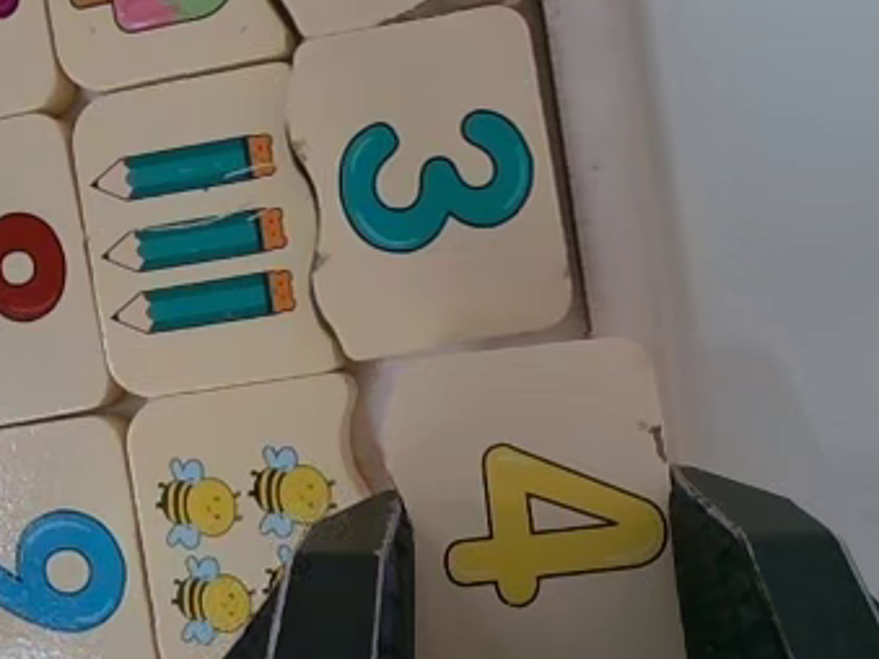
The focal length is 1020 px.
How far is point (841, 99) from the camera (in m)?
0.111
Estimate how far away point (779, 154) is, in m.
0.112
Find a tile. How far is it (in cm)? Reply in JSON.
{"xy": [195, 198], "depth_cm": 11.7}
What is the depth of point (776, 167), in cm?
11.2
